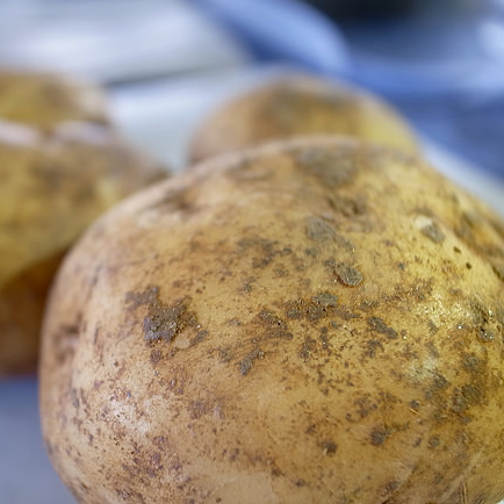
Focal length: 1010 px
**Depth to the potato at pixel (299,116), please.**
about 0.291m

